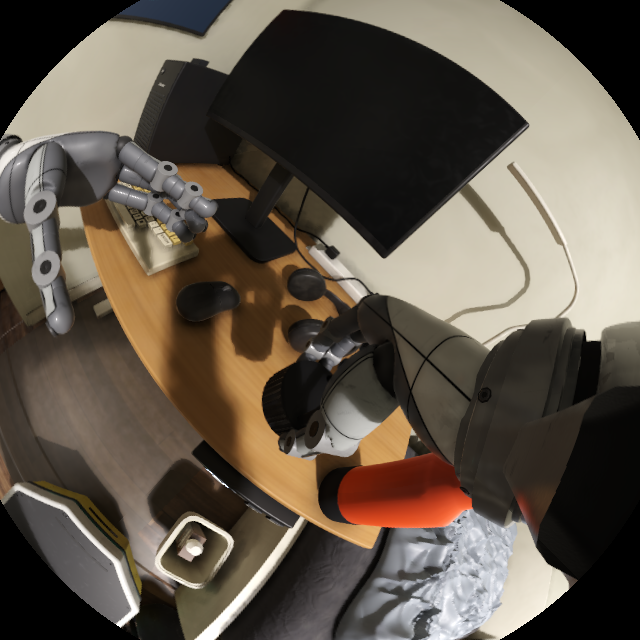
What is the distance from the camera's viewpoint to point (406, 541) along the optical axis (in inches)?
14.78

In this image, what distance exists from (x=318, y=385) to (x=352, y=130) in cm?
36.5

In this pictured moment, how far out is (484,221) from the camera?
43.3 centimetres

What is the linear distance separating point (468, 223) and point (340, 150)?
405 mm

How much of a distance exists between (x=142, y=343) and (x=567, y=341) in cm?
35.0

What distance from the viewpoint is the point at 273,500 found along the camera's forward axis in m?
0.229

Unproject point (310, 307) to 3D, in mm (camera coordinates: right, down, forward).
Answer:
(-20, -27, 472)

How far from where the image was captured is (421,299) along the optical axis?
61.6 centimetres

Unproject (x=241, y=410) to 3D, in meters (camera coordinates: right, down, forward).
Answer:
(-0.105, 0.121, 0.265)

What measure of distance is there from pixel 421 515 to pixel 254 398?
0.253m

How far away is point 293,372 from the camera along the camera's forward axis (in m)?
0.168

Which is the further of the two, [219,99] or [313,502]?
[219,99]

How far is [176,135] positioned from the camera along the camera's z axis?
366 mm

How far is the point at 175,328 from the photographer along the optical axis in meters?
0.266

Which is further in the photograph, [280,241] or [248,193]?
[248,193]

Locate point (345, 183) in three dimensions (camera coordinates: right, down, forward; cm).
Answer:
(4.1, -21.8, 30.5)

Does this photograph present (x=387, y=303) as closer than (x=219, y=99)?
Yes

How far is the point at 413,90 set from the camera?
18.0 cm

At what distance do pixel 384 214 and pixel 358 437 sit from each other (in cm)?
31.3

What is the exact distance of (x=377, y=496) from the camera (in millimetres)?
182

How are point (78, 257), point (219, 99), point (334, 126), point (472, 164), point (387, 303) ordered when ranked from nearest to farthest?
point (387, 303), point (472, 164), point (334, 126), point (219, 99), point (78, 257)

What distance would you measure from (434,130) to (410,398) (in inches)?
14.07

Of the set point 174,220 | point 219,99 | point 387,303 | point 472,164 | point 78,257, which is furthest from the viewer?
point 78,257
